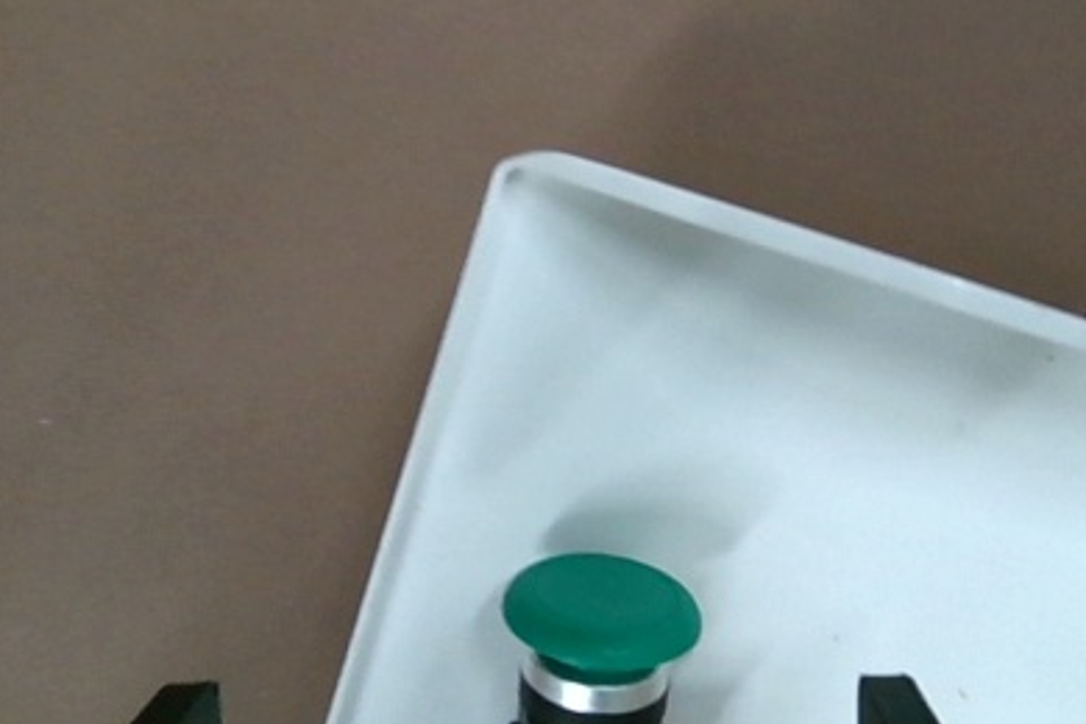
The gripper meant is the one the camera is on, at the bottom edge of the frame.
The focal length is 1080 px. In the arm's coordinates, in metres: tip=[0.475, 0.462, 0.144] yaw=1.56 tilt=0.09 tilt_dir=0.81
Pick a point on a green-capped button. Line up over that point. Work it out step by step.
Green-capped button: at (600, 619)
Spot straight below the gripper: (536, 573)
Offset right in the picture ≈ 0.011 m
Offset up in the picture ≈ -0.007 m
Picture right, in the arm's axes = (cos(yaw), sin(yaw)) = (cos(1.56), sin(1.56)) = (0.011, 1.000)
Picture up, in the arm's axes = (-sin(yaw), cos(yaw)) = (-1.000, 0.011)
Move = offset right × picture right + offset up × picture up = 0.011 × (0.011, 1.000) + (-0.007) × (-1.000, 0.011) = (0.007, 0.011) m
Goal = tip + move = (0.475, 0.462) + (0.007, 0.011) = (0.482, 0.473) m
Length of the move = √(0.007² + 0.011²) = 0.013 m
Lined up to begin with (within 0.02 m)? 0.013 < 0.02, so yes
